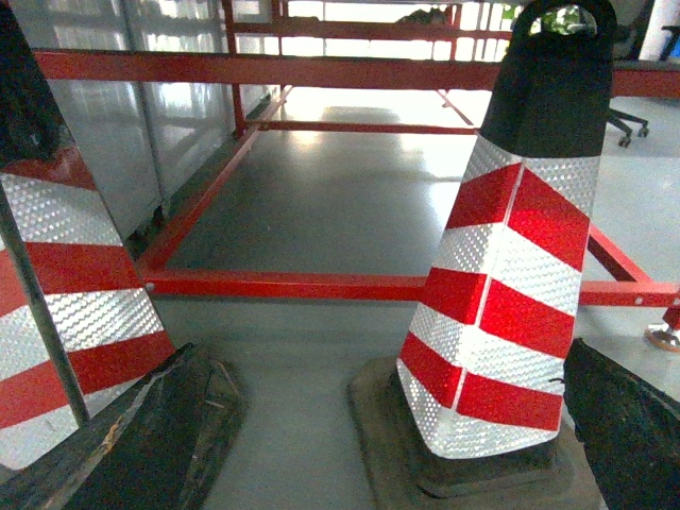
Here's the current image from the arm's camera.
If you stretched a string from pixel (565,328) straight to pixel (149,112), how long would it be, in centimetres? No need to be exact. About 118 centimetres apart.
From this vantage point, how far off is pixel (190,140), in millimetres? It's roughly 1516 millimetres from the lens.
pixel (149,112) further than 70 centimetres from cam yes
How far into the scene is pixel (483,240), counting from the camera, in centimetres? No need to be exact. I'd estimate 48 centimetres.
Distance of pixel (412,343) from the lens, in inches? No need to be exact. It's about 26 inches away.
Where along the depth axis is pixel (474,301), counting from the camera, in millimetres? I'd estimate 500 millimetres.
